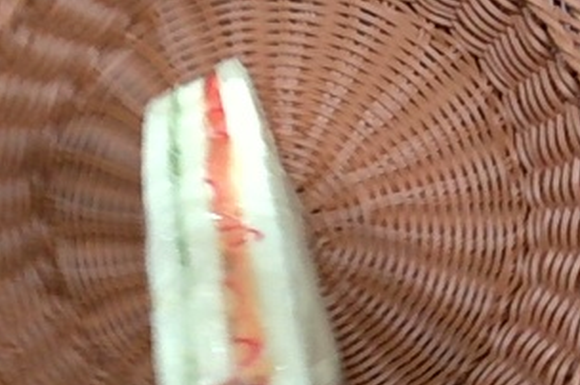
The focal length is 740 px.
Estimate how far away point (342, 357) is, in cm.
34.1
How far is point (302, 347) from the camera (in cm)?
24.0
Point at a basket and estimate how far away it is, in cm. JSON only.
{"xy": [485, 166], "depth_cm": 32.1}
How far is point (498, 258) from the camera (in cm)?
32.7
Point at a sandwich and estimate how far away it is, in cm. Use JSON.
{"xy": [231, 262], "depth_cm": 25.1}
